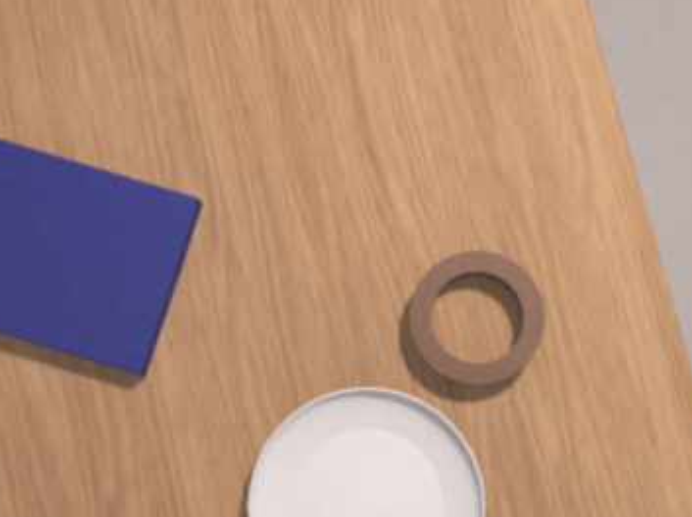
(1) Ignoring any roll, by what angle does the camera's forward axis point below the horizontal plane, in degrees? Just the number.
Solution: 78
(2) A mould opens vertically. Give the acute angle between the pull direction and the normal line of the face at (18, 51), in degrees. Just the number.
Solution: 0
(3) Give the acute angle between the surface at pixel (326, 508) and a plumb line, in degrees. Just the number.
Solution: 90
